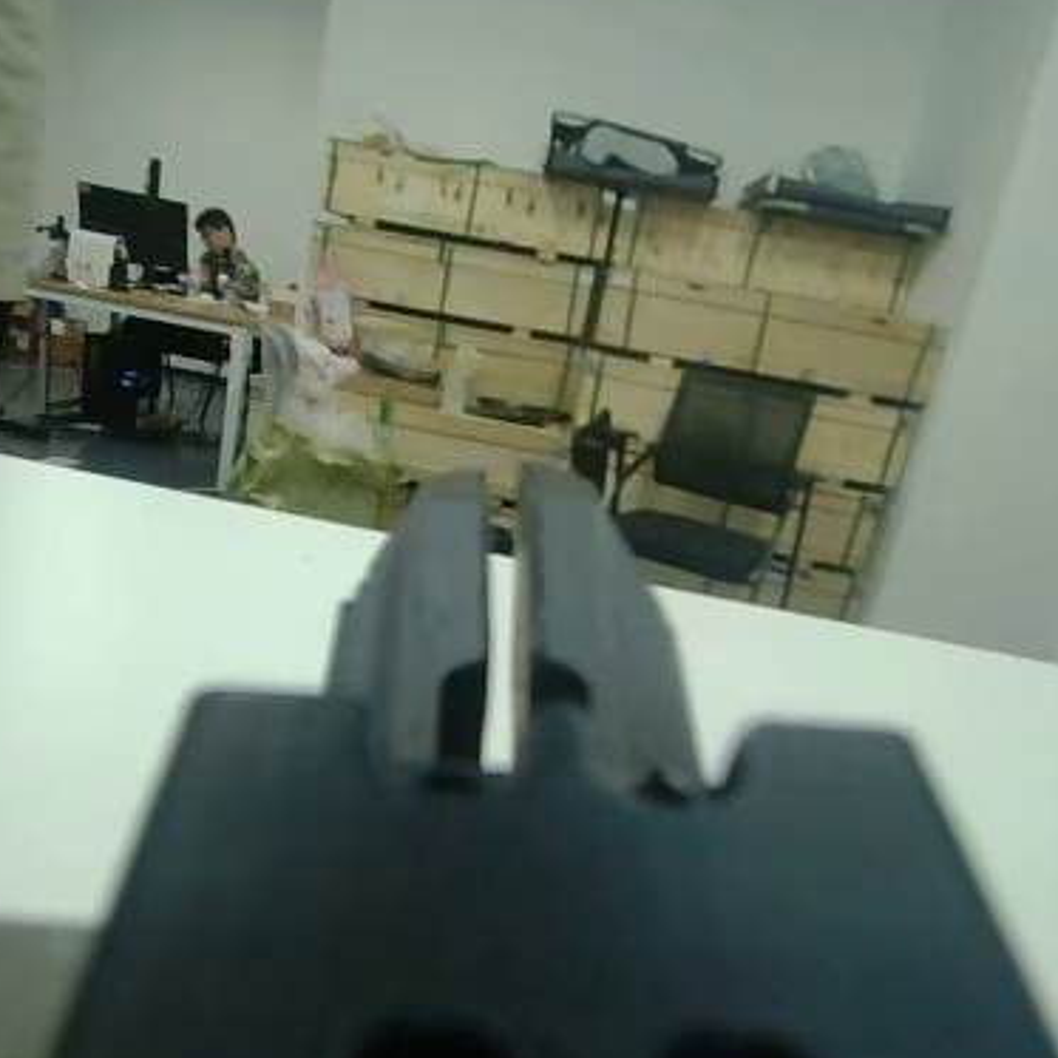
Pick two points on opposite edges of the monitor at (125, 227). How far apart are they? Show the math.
True size ≈ 48.0 cm
Opposite edges: (79, 218), (185, 240)
Size in pixels = √((185 - 79)² + (240 - 218)²) = 108 px
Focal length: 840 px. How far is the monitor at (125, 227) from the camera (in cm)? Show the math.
Distance from the camera = focal length · true size / size in pixels = 840 · 48.0 / 108 = 373.3 cm
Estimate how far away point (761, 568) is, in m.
2.571
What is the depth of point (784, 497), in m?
2.637
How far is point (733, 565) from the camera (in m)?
2.511
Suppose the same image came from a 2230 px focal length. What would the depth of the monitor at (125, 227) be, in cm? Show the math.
Distance from the camera = focal length · true size / size in pixels = 2230 · 48.0 / 108 = 991.1 cm
